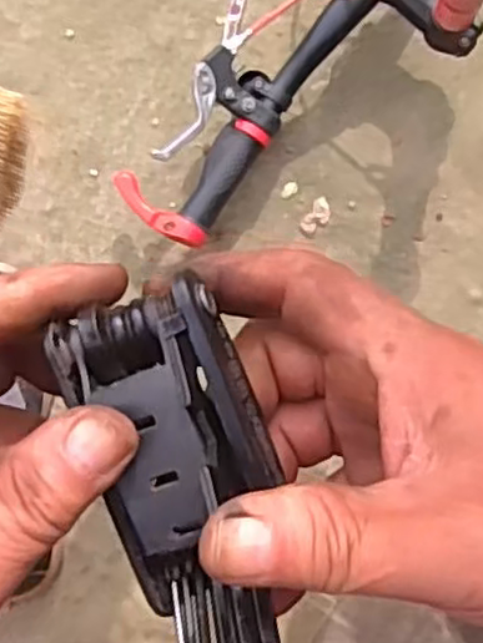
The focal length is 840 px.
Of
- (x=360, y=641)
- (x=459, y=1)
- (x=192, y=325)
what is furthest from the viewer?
(x=360, y=641)

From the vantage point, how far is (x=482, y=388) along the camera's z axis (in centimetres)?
20.7

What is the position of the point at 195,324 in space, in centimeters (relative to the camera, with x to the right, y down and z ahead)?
(-1.2, 0.1, 21.7)

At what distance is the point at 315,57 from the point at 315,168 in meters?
0.098

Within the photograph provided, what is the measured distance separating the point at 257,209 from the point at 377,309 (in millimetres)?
516

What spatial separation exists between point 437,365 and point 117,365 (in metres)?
0.084

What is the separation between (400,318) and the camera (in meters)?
0.220

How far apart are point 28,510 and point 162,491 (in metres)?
0.035

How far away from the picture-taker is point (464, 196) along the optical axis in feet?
2.392

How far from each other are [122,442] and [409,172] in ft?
1.883

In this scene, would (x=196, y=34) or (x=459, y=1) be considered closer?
(x=459, y=1)

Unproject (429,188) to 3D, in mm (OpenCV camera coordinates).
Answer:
(167, -118, 727)

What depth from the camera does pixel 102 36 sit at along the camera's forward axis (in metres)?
0.719

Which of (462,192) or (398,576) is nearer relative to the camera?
(398,576)

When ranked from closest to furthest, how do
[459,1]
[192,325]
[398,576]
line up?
[398,576], [192,325], [459,1]

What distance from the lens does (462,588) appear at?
0.617 ft

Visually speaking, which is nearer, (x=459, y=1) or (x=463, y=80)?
(x=459, y=1)

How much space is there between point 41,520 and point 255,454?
56 mm

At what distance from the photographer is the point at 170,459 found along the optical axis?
0.711 ft

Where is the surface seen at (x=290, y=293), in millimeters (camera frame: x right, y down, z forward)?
(14, -8, 231)

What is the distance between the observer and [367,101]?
73.0 cm

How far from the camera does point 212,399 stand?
0.219 m

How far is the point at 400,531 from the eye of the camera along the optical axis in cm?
18.9
